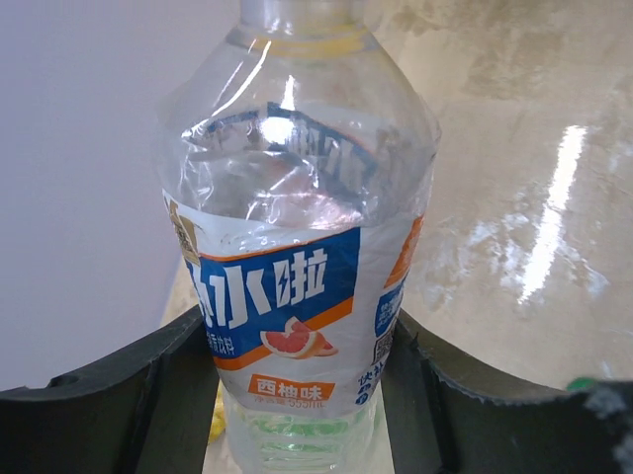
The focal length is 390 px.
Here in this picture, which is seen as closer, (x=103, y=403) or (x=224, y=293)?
(x=103, y=403)

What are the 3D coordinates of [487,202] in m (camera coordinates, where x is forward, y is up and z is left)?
(0.373, 0.036, -0.159)

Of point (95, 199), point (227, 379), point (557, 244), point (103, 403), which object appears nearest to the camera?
point (103, 403)

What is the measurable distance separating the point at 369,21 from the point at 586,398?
569 mm

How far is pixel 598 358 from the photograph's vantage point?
29.7 cm

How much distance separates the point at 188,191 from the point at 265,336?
0.130 ft

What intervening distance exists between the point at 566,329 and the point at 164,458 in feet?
1.08

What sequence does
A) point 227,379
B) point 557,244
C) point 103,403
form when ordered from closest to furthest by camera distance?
point 103,403
point 227,379
point 557,244

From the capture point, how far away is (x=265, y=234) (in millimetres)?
77

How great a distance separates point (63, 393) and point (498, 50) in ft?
1.52

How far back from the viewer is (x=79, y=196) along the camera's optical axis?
0.53 meters

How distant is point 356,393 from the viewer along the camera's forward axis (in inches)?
4.42

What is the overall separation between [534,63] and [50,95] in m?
0.56

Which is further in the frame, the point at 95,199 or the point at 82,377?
the point at 95,199

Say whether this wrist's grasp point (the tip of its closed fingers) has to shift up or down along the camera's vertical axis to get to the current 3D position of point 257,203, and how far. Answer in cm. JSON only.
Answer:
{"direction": "up", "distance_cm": 3.2}

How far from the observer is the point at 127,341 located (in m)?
0.61

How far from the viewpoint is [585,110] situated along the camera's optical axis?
0.34m

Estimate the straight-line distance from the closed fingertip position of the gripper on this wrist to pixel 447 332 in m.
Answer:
0.26

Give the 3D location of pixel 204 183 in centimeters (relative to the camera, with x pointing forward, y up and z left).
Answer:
(8.0, 1.2, 2.4)

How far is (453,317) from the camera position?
14.50 inches

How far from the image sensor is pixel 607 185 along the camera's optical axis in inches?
12.51

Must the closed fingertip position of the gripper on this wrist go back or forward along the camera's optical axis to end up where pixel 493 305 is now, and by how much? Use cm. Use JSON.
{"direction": "forward", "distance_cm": 20.2}

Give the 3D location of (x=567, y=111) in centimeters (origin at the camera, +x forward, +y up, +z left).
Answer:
(34.7, 11.8, -22.3)

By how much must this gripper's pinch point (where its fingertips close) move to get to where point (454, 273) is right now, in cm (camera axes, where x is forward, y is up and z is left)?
(22.8, -0.8, -13.7)

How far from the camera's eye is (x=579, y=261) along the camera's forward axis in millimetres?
318

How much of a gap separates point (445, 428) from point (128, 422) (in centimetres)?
5.6

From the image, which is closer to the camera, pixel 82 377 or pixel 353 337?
pixel 82 377
